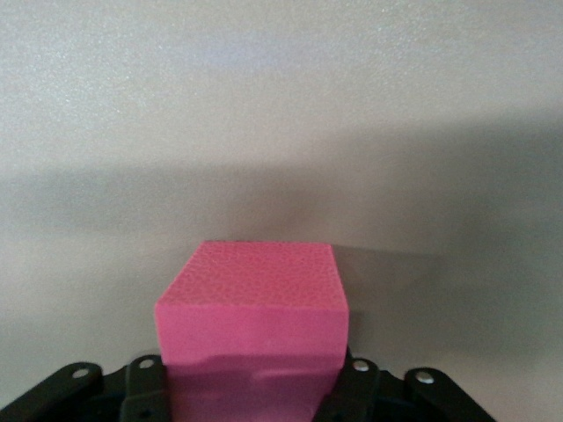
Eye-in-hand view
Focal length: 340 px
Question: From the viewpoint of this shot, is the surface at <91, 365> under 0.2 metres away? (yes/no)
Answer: Yes.

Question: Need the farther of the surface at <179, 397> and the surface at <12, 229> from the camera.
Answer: surface at <12, 229>

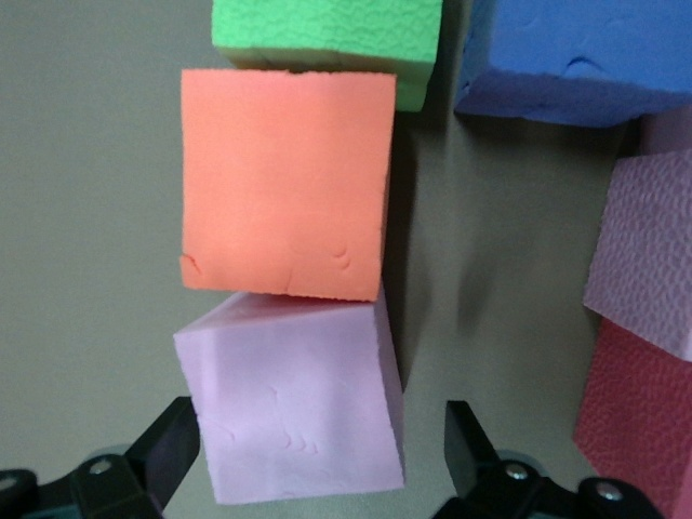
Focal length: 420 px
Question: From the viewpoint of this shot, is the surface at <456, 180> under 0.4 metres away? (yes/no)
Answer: Yes.

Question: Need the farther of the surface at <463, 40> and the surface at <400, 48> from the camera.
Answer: surface at <463, 40>

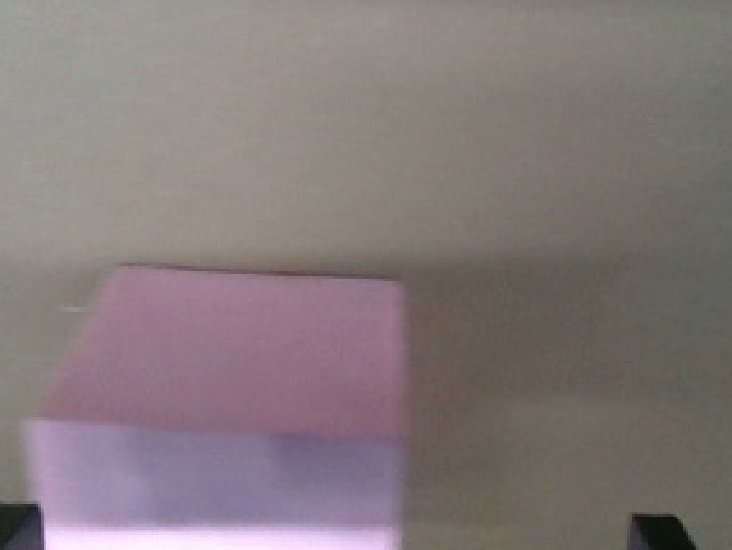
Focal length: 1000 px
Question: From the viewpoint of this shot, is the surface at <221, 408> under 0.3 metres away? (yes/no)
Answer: Yes.

